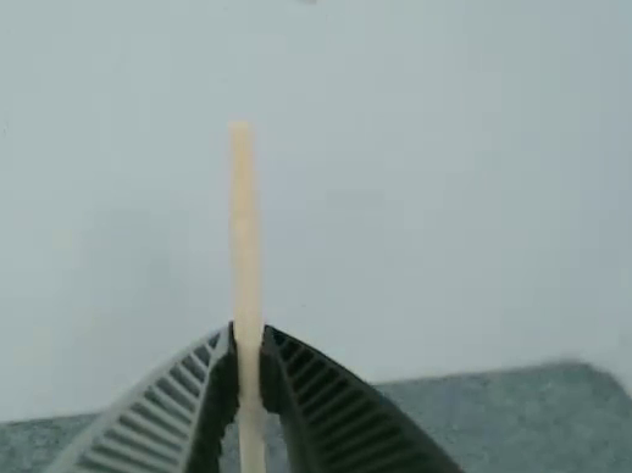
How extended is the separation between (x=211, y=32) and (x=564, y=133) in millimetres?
314

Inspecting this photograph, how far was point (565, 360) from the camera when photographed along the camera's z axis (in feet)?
2.28

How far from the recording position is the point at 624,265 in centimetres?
62.2

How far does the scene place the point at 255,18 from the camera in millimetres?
318

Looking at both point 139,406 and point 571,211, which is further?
point 571,211

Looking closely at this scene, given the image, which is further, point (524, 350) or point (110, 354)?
point (524, 350)

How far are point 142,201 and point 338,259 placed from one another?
169 millimetres

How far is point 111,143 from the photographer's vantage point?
1.051 feet

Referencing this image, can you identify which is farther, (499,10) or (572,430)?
(572,430)

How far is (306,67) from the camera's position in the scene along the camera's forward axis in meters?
0.35

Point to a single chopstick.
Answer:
(242, 226)

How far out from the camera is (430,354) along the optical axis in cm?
57.3

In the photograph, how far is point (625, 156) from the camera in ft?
1.72

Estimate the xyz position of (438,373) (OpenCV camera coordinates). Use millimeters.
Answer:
(131, 148, 599)

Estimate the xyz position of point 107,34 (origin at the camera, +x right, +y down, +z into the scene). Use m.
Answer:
(-0.109, -0.106, 0.288)

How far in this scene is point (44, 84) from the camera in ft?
0.95

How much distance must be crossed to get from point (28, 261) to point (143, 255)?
71 mm

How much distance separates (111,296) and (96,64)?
0.531 feet
